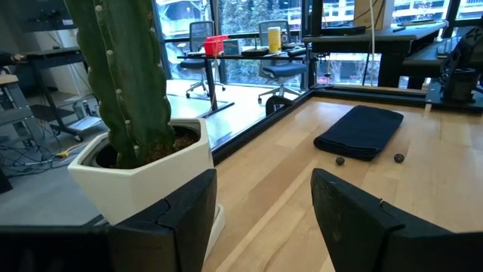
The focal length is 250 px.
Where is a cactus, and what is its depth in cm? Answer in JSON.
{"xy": [115, 22], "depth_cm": 19.4}
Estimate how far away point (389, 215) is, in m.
0.064
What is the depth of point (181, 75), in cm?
416.2
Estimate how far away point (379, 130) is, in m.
0.494
